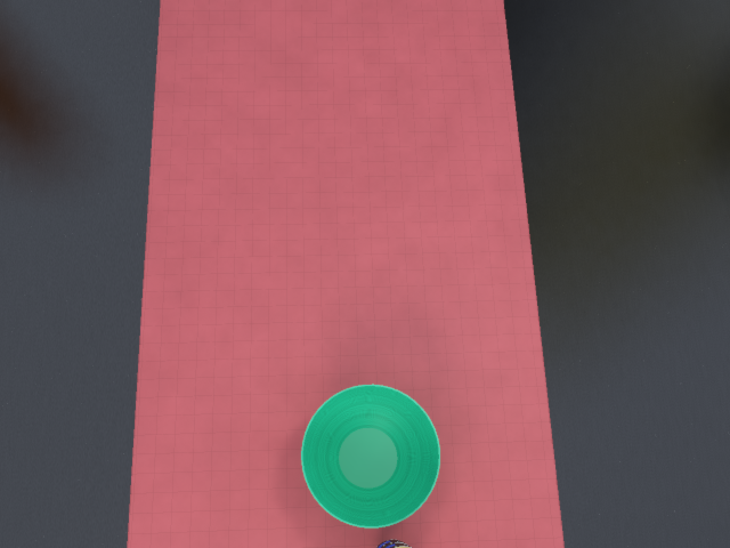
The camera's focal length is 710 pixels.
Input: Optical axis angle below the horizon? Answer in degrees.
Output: 72 deg
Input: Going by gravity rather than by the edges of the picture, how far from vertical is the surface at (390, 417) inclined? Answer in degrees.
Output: 40 deg
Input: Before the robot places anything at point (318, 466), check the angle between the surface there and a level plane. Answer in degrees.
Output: 55 deg
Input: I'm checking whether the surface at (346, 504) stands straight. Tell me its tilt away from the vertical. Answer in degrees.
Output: 35 deg
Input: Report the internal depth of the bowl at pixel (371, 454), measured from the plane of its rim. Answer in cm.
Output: 7 cm
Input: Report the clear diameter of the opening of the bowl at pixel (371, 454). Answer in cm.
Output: 15 cm
